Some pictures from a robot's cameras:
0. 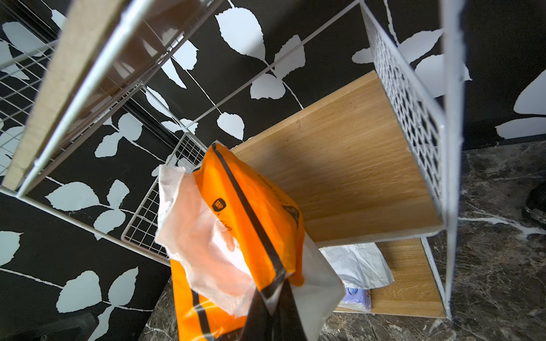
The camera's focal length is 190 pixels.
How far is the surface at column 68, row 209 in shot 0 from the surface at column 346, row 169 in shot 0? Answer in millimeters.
722 millimeters
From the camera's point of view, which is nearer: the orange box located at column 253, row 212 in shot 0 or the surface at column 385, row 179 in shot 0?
The orange box located at column 253, row 212 in shot 0
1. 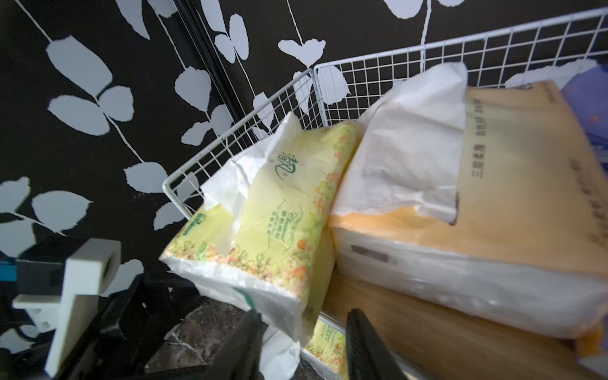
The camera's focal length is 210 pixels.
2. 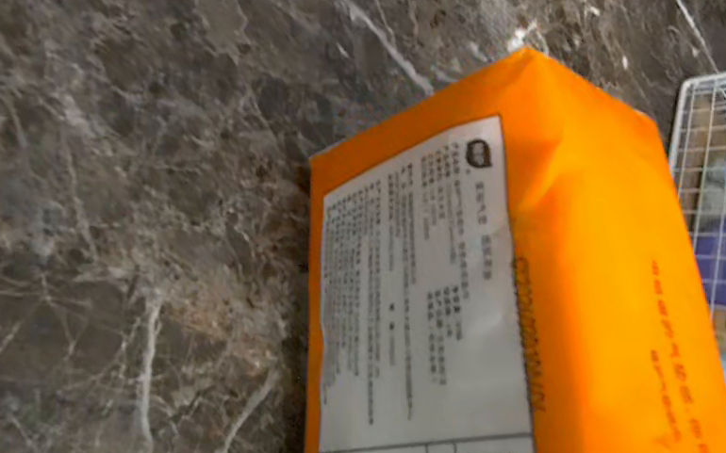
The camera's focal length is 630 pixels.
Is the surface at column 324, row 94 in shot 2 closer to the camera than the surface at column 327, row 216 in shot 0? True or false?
False
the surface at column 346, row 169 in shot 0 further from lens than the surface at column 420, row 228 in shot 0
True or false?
True
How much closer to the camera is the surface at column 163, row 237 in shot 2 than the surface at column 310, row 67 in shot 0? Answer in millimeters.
185 millimeters
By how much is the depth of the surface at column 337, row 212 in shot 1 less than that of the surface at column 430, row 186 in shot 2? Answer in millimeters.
63 millimeters
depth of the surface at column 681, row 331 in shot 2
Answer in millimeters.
160 millimeters
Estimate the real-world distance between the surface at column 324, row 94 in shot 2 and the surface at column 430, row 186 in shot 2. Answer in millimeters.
66 millimeters
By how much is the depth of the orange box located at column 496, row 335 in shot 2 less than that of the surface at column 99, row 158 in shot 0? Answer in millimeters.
434 millimeters
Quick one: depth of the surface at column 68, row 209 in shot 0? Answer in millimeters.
525 millimeters
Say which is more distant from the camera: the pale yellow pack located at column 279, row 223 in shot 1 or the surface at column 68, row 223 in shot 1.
The surface at column 68, row 223 in shot 1
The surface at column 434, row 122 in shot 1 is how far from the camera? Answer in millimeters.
116 millimeters
